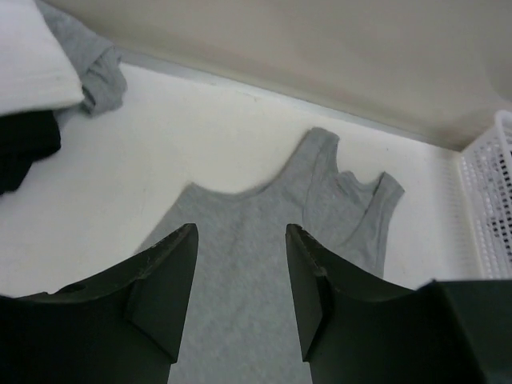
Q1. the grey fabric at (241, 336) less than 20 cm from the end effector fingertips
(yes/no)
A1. No

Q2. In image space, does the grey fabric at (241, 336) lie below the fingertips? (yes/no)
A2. Yes

